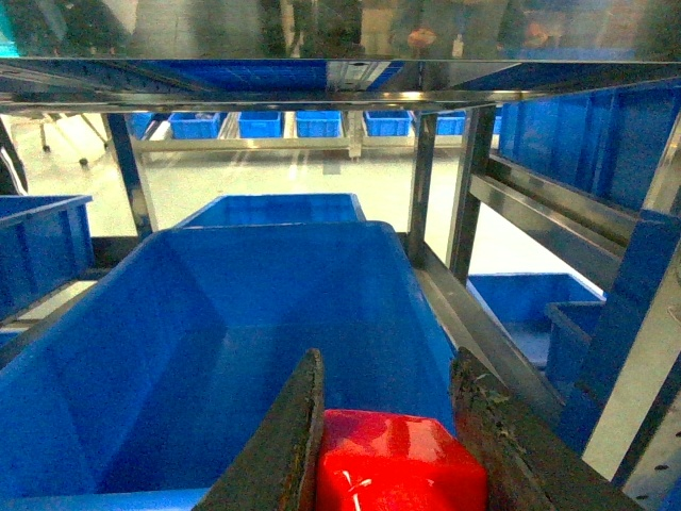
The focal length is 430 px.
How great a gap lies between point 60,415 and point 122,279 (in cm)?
16.2

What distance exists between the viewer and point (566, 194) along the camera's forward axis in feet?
2.112

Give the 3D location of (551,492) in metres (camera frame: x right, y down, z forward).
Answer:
(0.030, 0.033, 0.061)

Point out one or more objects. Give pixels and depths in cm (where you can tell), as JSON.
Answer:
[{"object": "pale floor", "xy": [286, 176]}, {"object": "large blue crate", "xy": [213, 352], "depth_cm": 60.9}, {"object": "shelf", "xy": [468, 191], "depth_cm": 97.4}, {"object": "red block", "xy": [396, 465], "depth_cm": 7.5}]

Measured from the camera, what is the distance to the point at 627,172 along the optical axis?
55.0cm

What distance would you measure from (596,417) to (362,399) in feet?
0.866

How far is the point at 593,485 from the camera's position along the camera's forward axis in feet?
0.205

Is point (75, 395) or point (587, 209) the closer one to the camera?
point (75, 395)

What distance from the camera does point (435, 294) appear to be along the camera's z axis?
901mm

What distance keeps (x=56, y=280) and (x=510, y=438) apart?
42.56 inches

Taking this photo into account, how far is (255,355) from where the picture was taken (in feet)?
1.988

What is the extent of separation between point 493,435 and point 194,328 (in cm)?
63.4

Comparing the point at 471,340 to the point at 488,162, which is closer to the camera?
the point at 471,340

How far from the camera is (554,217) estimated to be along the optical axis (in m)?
0.628

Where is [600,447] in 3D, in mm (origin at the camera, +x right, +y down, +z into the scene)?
(202, 144, 339)

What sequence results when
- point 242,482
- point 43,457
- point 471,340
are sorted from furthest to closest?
1. point 471,340
2. point 43,457
3. point 242,482

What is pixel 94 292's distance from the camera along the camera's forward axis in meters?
0.435

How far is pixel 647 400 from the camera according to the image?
311mm
